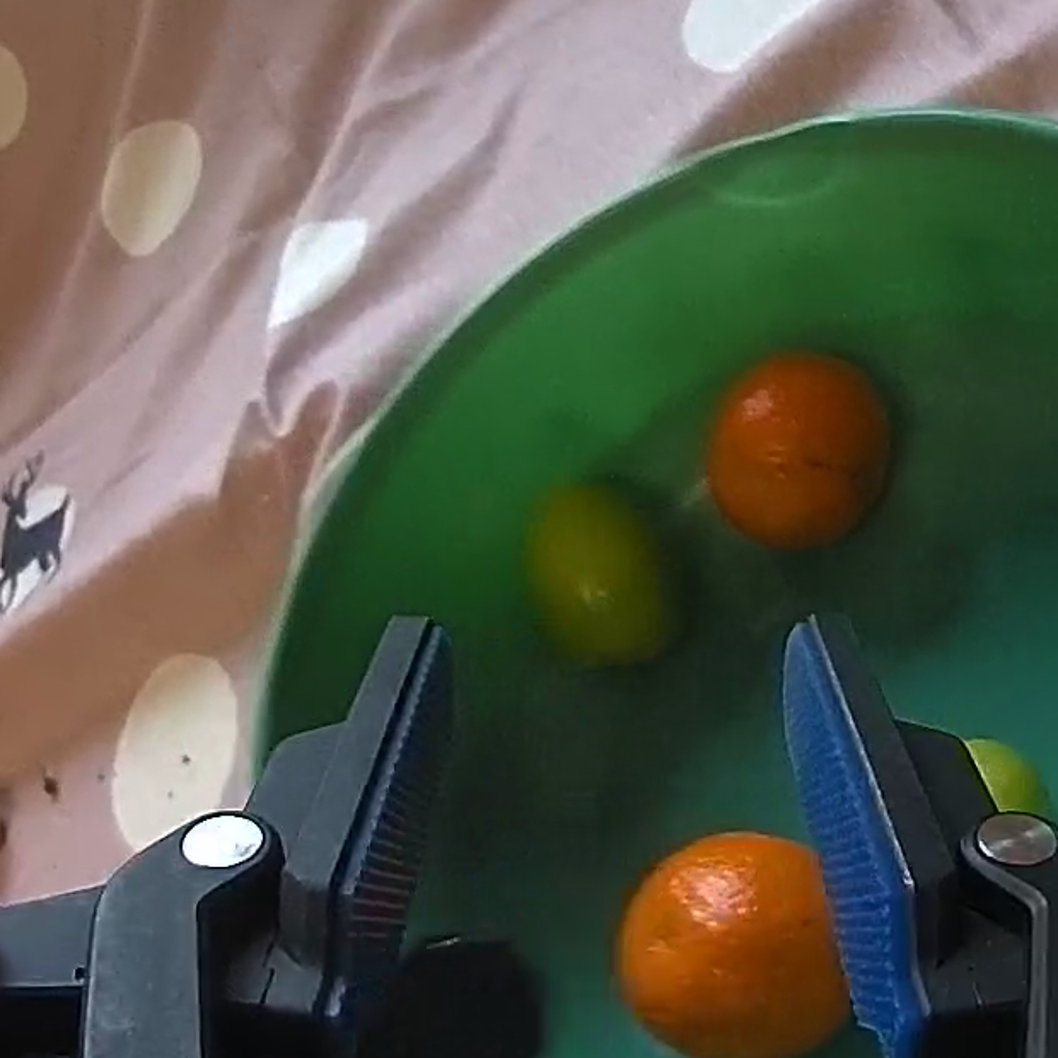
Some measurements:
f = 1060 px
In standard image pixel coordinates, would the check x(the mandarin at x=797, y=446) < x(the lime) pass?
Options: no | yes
no

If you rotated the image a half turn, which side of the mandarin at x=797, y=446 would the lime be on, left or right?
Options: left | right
right

